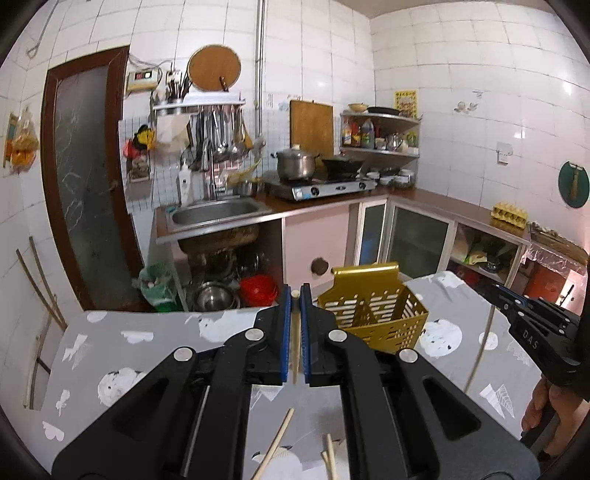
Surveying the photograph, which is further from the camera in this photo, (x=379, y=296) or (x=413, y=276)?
(x=413, y=276)

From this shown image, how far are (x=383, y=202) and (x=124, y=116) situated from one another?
183.9 centimetres

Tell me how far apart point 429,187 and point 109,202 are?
2.476 m

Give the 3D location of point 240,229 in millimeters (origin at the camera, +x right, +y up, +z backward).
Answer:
(-264, 28, -1097)

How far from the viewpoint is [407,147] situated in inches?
67.43

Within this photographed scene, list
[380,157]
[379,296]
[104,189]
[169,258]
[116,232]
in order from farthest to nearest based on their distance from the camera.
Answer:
1. [380,157]
2. [116,232]
3. [104,189]
4. [169,258]
5. [379,296]

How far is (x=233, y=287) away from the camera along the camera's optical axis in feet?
4.404

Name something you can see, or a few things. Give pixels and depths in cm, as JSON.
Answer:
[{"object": "bench", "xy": [155, 351], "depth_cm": 32.2}]

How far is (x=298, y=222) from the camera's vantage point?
123.5 cm

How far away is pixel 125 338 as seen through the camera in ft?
1.084

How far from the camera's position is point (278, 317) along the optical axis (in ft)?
0.307

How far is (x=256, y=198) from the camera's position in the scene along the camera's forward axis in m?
1.374

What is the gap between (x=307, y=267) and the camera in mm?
1415

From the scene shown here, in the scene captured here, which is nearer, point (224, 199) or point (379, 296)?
point (379, 296)

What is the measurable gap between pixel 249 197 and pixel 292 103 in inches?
31.70

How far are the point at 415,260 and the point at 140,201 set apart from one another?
1915mm

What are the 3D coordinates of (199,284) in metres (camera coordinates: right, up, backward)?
(-0.583, -0.301, -1.283)

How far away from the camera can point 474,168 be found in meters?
1.360
